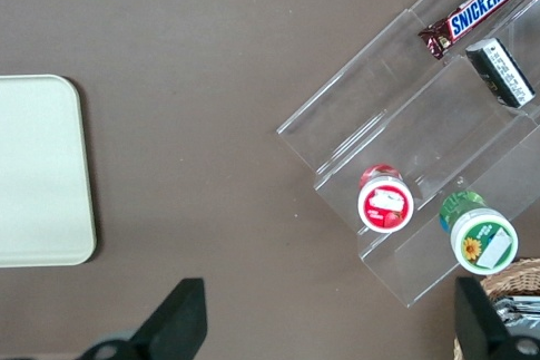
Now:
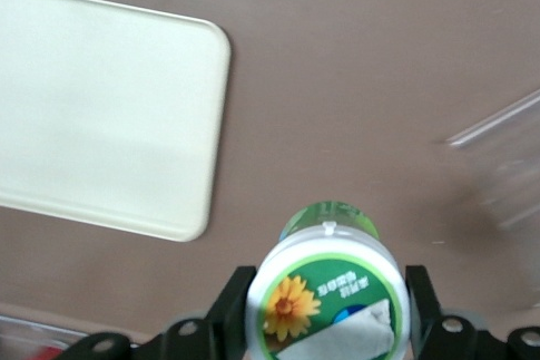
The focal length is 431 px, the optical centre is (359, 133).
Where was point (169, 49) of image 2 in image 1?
[29, 105]
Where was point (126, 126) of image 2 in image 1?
[9, 177]
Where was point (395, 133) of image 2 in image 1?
[234, 131]
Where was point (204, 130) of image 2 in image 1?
[75, 166]
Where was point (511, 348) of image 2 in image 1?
on the gripper
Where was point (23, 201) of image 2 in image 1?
out of view
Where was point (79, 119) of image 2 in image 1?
out of view
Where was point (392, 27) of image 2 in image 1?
[207, 45]
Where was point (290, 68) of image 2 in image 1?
[133, 98]
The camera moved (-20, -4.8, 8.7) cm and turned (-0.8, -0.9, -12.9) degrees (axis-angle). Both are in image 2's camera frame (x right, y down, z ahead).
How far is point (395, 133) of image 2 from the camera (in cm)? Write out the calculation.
Match in image 1: (234, 131)
Lens distortion: small
Without the rotation = (234, 131) rotated by (0.8, 0.9, 12.9) degrees = (245, 98)
Parallax in x = 245 - 395 = -150 px
Pixels from centre = 245 - 359 = -114 px
Depth = (focal length · move right - pixels from centre · move ahead) / parallax = (431 · (-20) - (-114) · 8.7) / (-150) = (-8620 - (-991.8)) / (-150) = -7628.2 / (-150) = 50.9 cm
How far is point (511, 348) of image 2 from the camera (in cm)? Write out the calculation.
Match in image 1: it moves with the camera, so can't triangulate
Depth ≈ 10.0 cm
